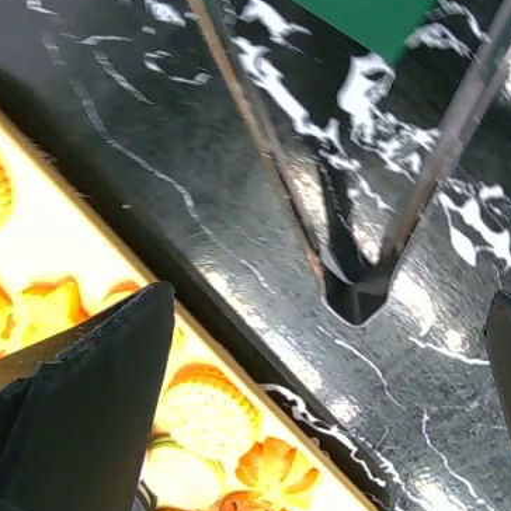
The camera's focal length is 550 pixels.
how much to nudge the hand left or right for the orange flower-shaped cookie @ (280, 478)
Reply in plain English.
About 2.2 cm to the left, I think.
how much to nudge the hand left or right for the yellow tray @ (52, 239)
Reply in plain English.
About 12.0 cm to the left, I think.
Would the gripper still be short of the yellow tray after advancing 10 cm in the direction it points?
no
